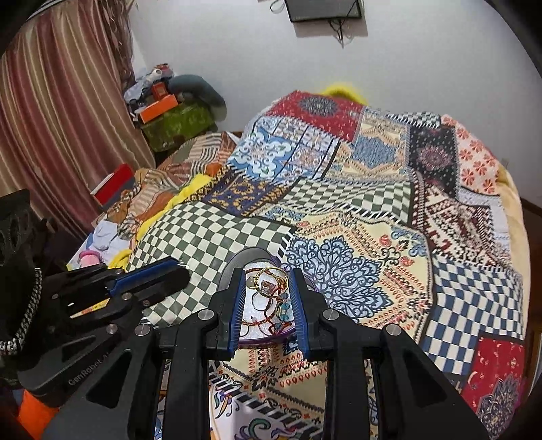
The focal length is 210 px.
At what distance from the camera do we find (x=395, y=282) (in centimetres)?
16.6

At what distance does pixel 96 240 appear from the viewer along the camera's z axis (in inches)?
25.90

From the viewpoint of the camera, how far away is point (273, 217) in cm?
27.3

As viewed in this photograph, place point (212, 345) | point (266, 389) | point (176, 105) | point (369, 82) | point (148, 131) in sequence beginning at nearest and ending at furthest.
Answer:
point (212, 345)
point (266, 389)
point (369, 82)
point (176, 105)
point (148, 131)

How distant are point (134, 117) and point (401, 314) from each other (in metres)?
1.842

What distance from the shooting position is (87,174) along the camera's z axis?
1.159 metres

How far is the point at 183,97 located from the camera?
1201 mm

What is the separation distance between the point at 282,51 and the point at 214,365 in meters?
1.421

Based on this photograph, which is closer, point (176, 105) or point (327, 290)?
point (327, 290)

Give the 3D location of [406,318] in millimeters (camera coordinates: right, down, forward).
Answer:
(121, 80, 134)

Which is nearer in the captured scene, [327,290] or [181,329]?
[181,329]

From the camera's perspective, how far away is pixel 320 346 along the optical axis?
0.066 m

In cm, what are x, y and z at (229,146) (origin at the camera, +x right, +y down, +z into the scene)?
(-15.5, -34.8, 88.9)

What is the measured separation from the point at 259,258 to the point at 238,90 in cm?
148.5

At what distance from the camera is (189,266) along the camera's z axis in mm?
252

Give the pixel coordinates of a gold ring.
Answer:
(275, 274)

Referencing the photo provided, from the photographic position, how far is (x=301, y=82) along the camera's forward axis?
3.499 feet

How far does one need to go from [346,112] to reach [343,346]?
0.587 m
